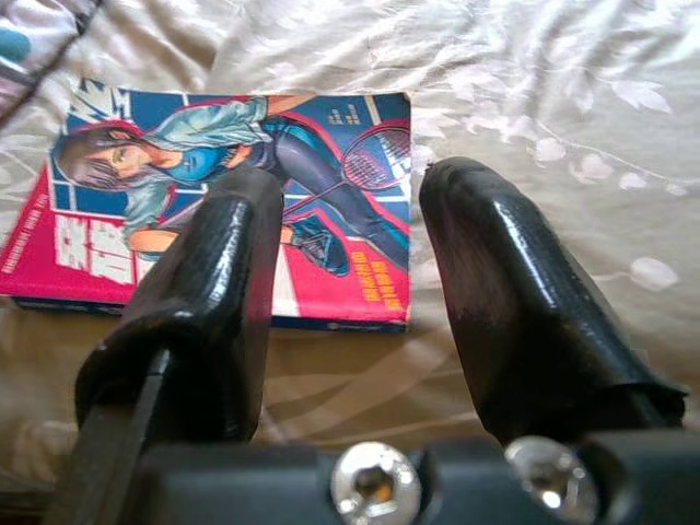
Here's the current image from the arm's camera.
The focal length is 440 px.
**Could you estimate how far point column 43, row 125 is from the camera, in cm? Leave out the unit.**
29.2

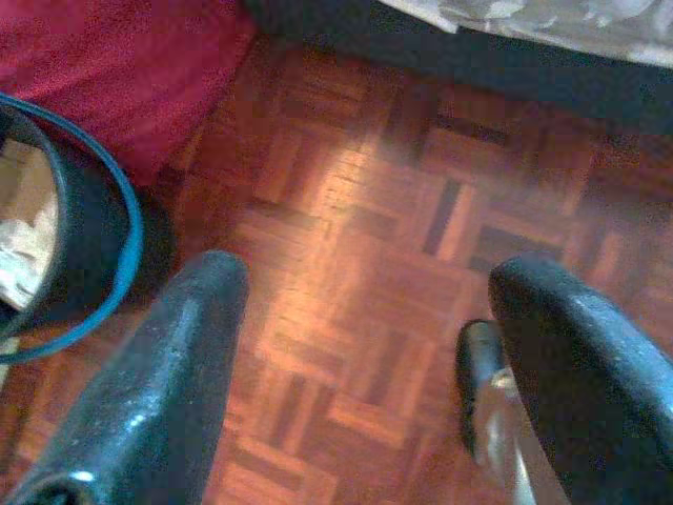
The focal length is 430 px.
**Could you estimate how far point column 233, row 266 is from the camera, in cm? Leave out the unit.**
9.3

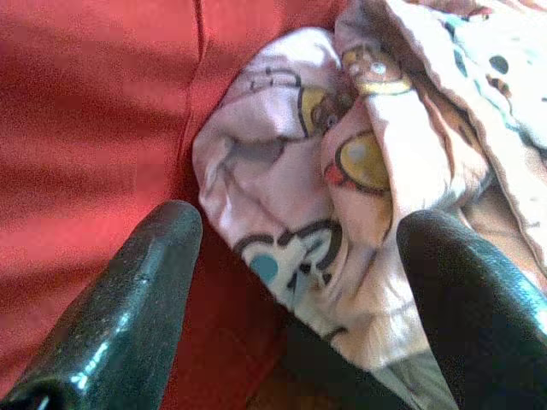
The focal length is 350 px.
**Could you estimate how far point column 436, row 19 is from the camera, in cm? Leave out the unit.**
30.4

